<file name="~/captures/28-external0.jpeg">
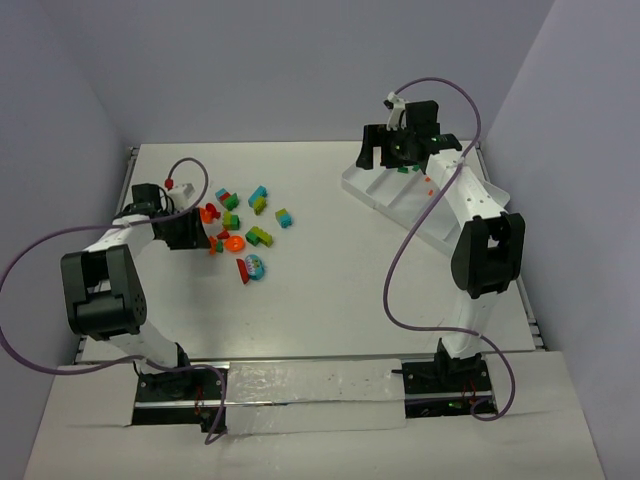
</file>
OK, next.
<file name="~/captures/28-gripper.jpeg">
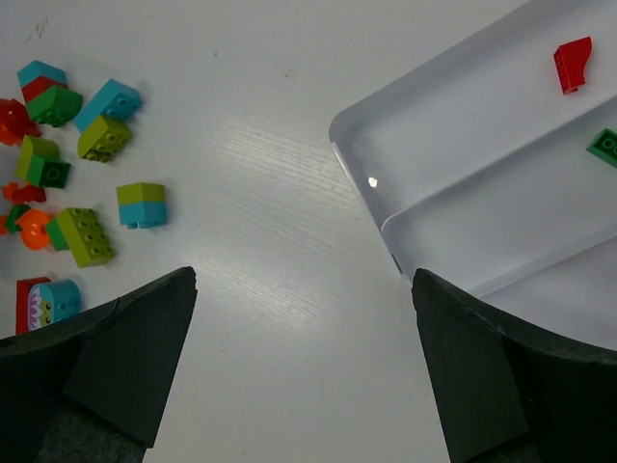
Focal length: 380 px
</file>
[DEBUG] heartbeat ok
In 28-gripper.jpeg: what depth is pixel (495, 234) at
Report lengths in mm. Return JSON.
{"answer_mm": 293}
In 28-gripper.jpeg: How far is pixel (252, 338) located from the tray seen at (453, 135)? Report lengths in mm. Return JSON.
{"answer_mm": 255}
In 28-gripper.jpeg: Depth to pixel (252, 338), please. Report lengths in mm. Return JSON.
{"answer_mm": 363}
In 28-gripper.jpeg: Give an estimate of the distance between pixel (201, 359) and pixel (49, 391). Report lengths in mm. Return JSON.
{"answer_mm": 335}
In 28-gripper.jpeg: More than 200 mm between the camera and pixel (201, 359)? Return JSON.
{"answer": true}
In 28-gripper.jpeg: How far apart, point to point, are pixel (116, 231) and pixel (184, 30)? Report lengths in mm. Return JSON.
{"answer_mm": 224}
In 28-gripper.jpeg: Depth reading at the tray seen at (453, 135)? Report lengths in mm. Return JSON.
{"answer_mm": 302}
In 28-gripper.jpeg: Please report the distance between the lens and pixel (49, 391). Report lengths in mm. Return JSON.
{"answer_mm": 69}
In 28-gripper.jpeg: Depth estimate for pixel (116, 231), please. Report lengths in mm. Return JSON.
{"answer_mm": 412}
